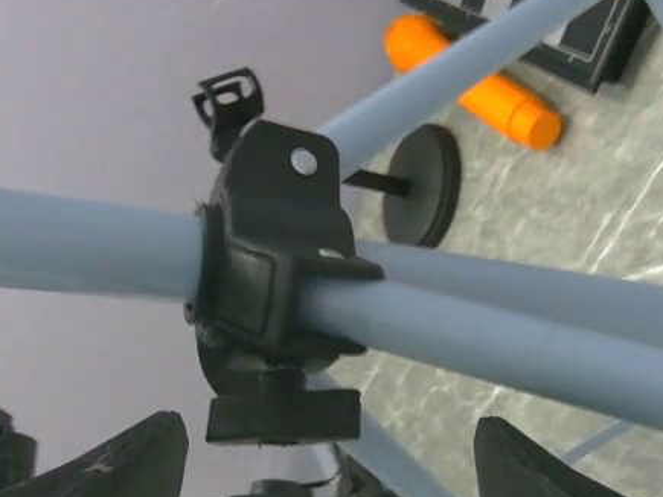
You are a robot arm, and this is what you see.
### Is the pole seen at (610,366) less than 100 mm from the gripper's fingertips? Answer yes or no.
yes

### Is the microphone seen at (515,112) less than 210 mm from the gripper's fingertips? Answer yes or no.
no

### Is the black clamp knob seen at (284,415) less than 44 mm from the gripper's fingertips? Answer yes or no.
yes

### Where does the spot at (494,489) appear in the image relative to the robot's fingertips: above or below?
below

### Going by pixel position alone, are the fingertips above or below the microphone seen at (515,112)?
below

